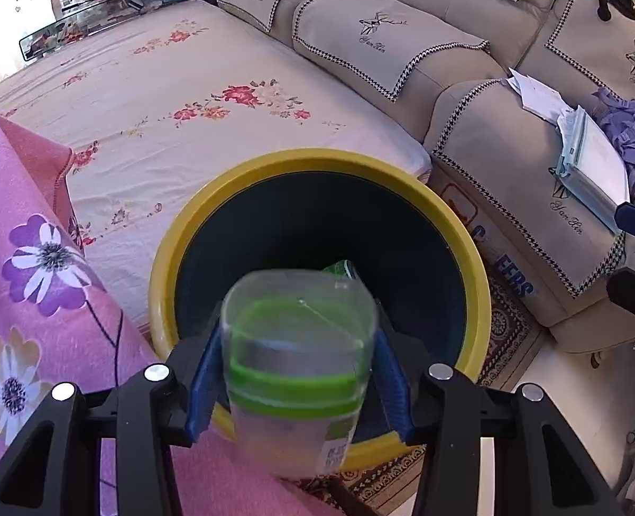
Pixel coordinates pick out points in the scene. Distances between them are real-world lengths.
<question>How far off is the spot at 267,429 from the spot at 168,34? Reply in plain English.</question>
<answer>182.7 centimeters</answer>
<question>which is nearer, the spot at 395,363 or the yellow-rimmed trash bin near 471,264
Reply in plain English.</question>
<answer>I'd say the spot at 395,363.</answer>
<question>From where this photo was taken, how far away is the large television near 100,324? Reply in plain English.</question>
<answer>I can't see the large television here.</answer>
